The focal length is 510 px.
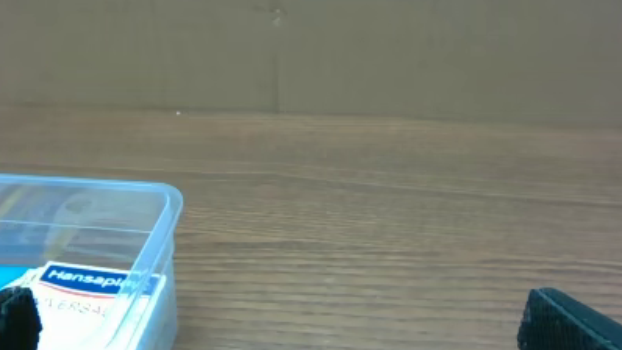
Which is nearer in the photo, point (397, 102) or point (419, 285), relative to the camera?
point (419, 285)

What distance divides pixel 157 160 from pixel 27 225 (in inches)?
8.46

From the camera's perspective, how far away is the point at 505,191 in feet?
1.601

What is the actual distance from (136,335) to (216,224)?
18.7 centimetres

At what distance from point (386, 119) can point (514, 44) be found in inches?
6.48

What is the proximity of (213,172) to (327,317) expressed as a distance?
0.219 m

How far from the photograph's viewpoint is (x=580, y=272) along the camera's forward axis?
1.293ft

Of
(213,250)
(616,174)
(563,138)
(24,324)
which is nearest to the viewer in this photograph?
(24,324)

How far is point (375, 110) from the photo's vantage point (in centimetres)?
62.3

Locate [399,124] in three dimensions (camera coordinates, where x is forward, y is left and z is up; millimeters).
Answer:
(614, -104, 62)

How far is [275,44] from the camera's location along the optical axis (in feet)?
1.944

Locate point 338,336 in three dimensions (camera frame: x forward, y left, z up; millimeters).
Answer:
(338, -17, -103)

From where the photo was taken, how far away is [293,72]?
60.9 cm

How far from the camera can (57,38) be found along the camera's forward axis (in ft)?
2.008

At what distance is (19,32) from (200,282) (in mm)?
459

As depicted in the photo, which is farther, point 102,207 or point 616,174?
point 616,174

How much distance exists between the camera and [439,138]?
1.906 ft

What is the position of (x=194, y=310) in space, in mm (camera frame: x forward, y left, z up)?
(354, 81, -93)

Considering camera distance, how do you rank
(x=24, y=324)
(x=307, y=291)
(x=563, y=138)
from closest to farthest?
(x=24, y=324) < (x=307, y=291) < (x=563, y=138)

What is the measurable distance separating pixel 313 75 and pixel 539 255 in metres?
0.320

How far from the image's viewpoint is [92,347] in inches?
9.39

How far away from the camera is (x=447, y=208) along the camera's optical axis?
46.4 cm

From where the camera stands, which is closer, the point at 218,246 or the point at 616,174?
the point at 218,246
